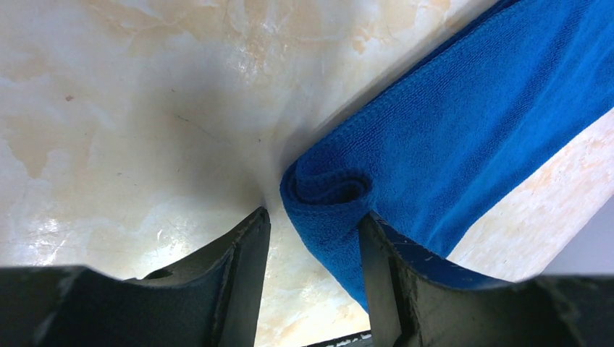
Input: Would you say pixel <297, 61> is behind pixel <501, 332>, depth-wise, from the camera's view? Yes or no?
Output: yes
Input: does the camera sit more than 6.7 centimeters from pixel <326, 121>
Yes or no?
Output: yes
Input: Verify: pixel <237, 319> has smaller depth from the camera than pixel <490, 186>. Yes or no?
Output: yes
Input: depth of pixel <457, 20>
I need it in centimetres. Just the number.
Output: 14.9
